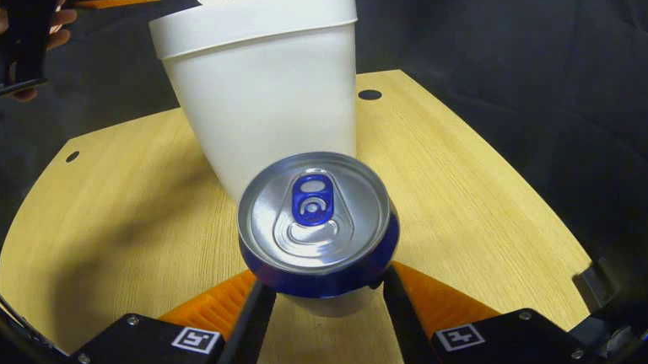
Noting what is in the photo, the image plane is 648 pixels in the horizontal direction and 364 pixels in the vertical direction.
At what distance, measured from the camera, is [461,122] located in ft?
1.444

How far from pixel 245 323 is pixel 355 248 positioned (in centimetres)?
5.8

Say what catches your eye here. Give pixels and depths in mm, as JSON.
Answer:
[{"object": "wooden table", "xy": [474, 179], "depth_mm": 343}, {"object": "bin", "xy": [263, 95], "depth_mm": 236}, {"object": "blue-rimmed pop can", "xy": [316, 226], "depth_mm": 93}]

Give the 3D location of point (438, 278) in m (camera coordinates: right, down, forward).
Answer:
(0.121, 0.121, 0.256)

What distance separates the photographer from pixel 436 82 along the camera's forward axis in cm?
66.3

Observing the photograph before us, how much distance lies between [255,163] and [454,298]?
25.7cm

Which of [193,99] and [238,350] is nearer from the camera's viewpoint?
[238,350]

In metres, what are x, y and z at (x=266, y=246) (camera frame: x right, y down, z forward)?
(-0.020, 0.026, 0.090)

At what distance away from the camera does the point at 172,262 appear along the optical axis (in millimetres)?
297

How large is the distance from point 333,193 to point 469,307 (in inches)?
3.21

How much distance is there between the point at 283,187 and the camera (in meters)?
0.102

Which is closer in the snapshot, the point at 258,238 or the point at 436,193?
the point at 258,238

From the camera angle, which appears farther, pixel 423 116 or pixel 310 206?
pixel 423 116

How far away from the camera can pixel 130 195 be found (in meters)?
0.395

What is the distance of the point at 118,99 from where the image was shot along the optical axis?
55.4 cm

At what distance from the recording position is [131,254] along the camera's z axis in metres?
0.303

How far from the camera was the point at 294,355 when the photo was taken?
0.208 meters

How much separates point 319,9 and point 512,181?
358 mm
